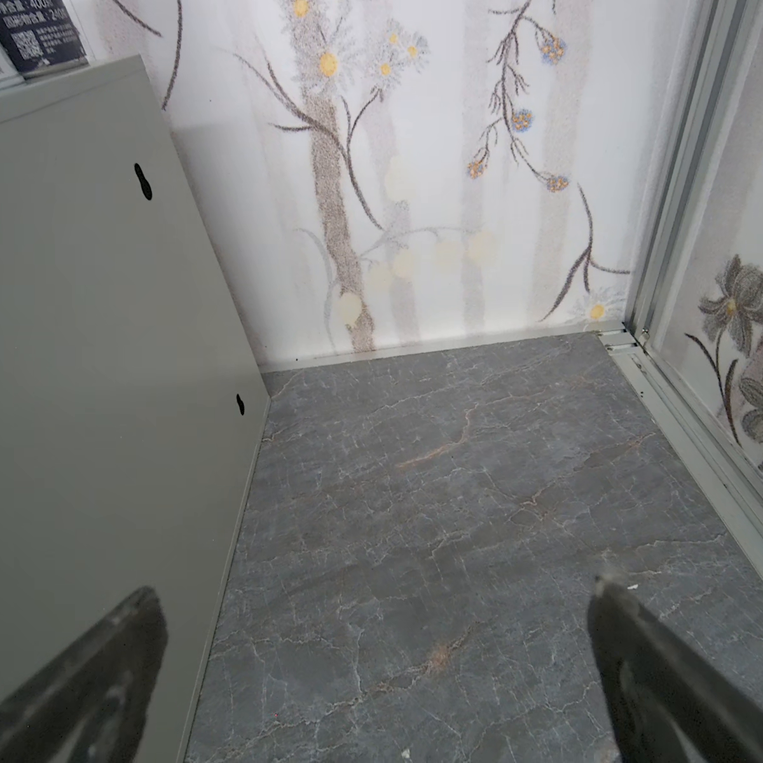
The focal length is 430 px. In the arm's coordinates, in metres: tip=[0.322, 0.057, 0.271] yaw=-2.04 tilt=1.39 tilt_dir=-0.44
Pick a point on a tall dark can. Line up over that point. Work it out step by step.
Tall dark can: at (35, 30)
Going straight down, the gripper lands: below the image
Error right in the image ≈ -0.193 m
Error up in the image ≈ 0.289 m
Image right, in the arm's axes = (cos(yaw), sin(yaw)) = (cos(-2.04), sin(-2.04)) = (-0.452, -0.892)
Image up, in the arm's axes = (-sin(yaw), cos(yaw)) = (0.892, -0.452)
Move = error right × image right + error up × image up = -0.193 × (-0.452, -0.892) + 0.289 × (0.892, -0.452) = (0.345, 0.042) m
New position = tip + move = (0.322, 0.057) + (0.345, 0.042) = (0.667, 0.099) m
Length of the move = √(0.345² + 0.042²) = 0.348 m
Already lined up (within 0.02 m)? 0.348 ≥ 0.02, so no
